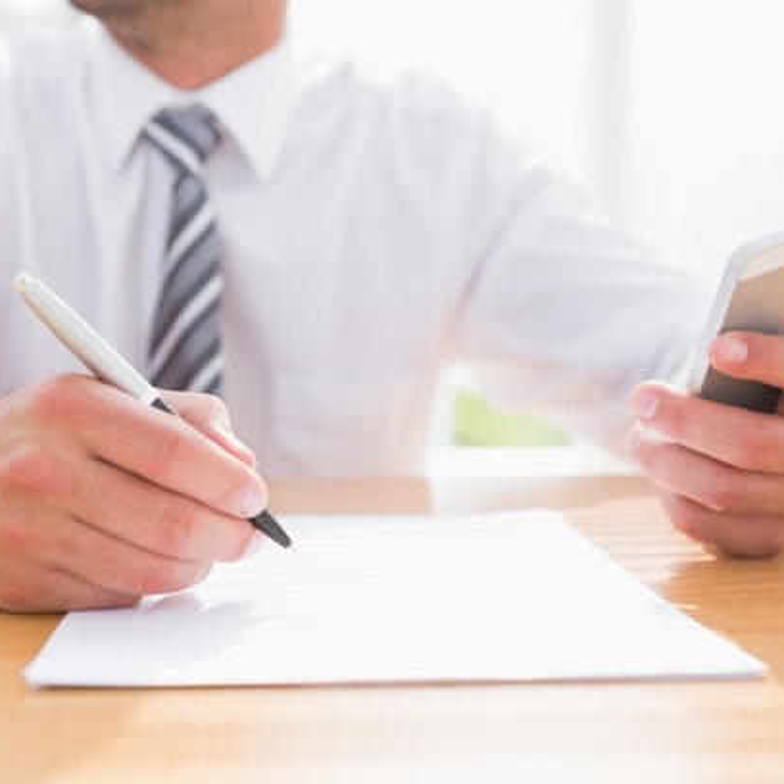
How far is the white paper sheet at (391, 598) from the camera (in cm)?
57.9
